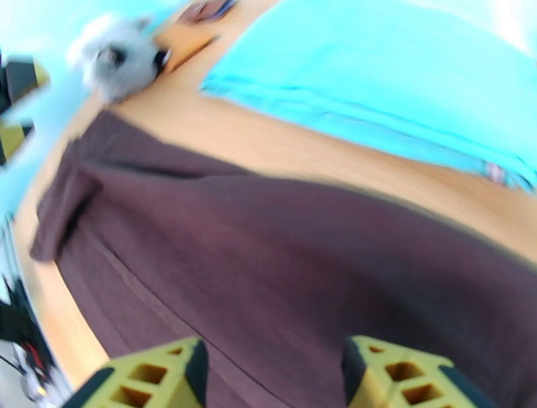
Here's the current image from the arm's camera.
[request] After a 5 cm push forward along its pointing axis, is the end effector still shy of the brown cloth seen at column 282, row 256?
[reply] yes
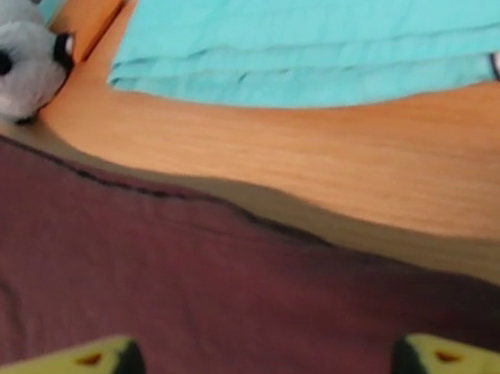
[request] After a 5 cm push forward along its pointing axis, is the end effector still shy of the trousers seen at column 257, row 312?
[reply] yes
